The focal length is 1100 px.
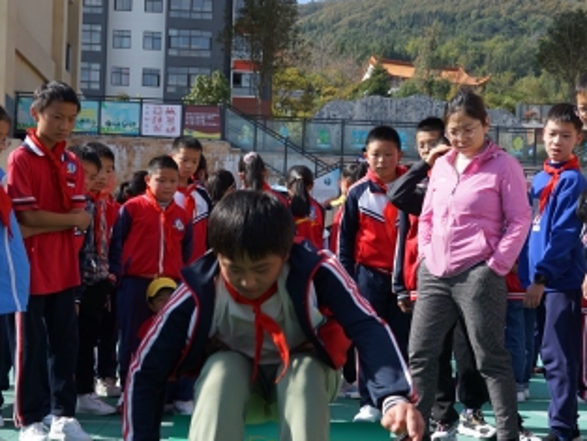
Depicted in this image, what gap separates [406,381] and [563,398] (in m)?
3.07

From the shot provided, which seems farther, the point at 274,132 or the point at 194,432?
the point at 274,132

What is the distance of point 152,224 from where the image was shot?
7529 millimetres

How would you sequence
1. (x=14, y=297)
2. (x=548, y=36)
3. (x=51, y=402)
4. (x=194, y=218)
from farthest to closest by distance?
(x=548, y=36), (x=194, y=218), (x=51, y=402), (x=14, y=297)

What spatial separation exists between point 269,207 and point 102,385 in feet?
19.2

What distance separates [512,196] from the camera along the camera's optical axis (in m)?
5.79

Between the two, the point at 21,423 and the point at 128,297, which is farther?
the point at 128,297

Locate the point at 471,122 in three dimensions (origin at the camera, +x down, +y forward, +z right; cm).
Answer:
(-51, 588, 94)

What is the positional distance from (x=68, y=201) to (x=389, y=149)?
225 cm

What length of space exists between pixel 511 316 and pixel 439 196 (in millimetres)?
1855

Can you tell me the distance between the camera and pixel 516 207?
5.76 metres

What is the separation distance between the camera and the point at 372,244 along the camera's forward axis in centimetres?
766

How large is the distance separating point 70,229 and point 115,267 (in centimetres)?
155

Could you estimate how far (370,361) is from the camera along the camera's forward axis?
130 inches

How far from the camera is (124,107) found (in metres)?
28.2

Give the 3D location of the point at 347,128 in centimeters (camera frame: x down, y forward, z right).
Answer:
(-237, 2899, 142)

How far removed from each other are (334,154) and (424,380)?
2361 cm

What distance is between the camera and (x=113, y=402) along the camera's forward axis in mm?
8210

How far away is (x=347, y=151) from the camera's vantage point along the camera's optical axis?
95.2ft

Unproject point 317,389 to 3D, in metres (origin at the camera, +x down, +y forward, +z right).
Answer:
(0.51, 3.33, 0.07)

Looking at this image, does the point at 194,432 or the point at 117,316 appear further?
the point at 117,316

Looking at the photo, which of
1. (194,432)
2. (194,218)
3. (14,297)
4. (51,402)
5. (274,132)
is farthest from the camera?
(274,132)

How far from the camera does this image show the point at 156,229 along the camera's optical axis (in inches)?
295
